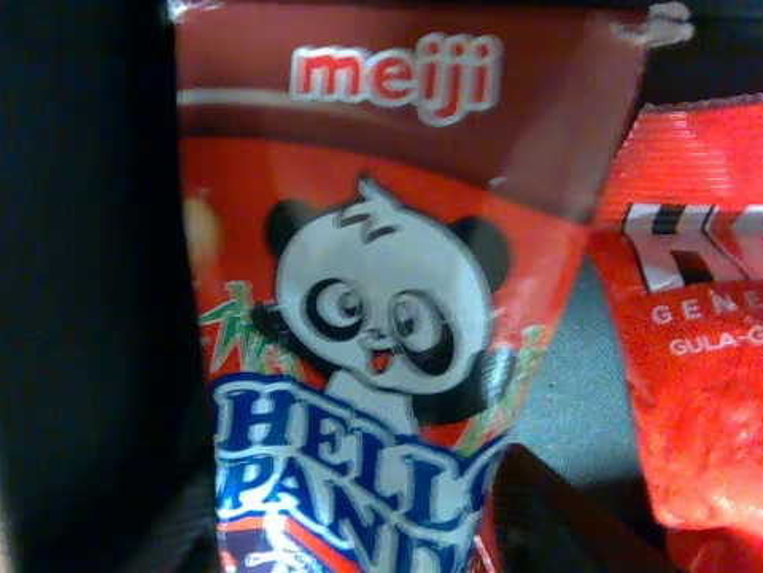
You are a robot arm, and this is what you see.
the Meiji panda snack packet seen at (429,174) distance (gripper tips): 2.3 inches.
